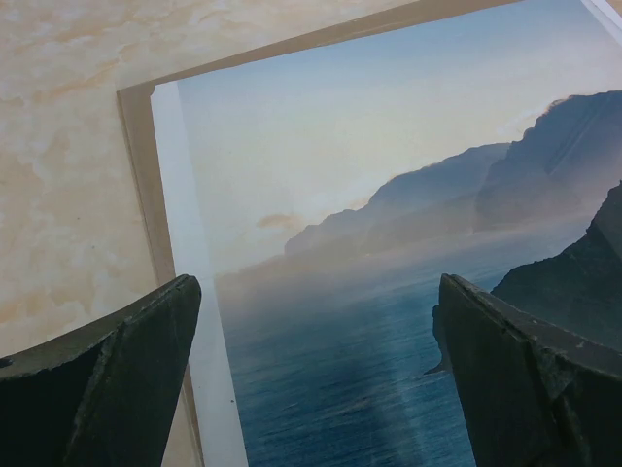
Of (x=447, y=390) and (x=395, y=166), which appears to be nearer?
(x=447, y=390)

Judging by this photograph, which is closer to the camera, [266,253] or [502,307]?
[502,307]

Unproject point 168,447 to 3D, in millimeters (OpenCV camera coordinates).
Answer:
(-57, 85, 168)

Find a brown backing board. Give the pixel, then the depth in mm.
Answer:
(137,165), 234 mm

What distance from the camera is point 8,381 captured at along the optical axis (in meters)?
0.061

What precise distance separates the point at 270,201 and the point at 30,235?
0.126 meters

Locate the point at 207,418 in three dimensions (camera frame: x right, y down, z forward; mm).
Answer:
(-42, 76, 171)

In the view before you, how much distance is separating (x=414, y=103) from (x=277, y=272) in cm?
12.8

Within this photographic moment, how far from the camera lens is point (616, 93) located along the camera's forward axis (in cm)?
23.8

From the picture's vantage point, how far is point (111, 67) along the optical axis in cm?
27.2

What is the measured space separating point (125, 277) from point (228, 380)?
0.073 m

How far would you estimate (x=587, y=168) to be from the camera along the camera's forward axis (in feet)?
0.707

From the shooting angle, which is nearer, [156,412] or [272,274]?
[156,412]

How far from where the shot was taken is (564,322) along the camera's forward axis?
0.179m

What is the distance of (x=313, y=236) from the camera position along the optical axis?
0.676ft

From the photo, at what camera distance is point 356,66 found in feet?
0.849

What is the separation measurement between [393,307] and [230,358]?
74 mm

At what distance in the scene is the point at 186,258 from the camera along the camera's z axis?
205mm
